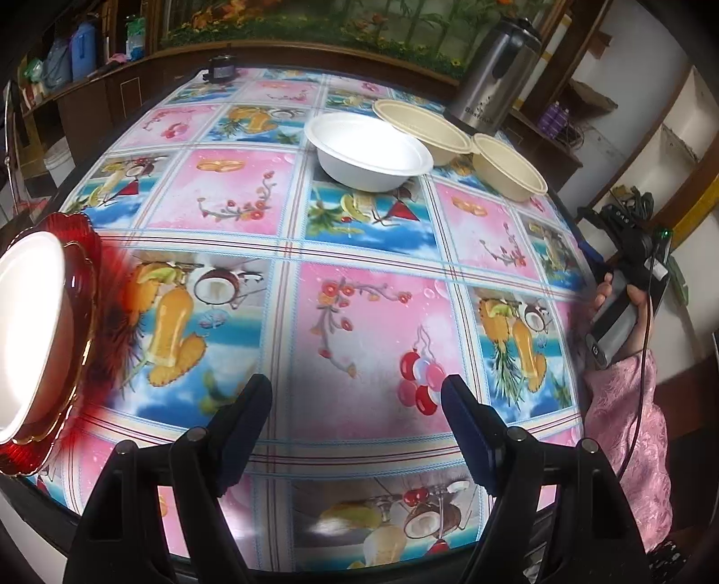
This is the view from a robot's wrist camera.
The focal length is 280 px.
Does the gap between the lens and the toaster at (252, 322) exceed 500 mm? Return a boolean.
There isn't a toaster in this view.
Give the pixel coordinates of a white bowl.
(369, 153)
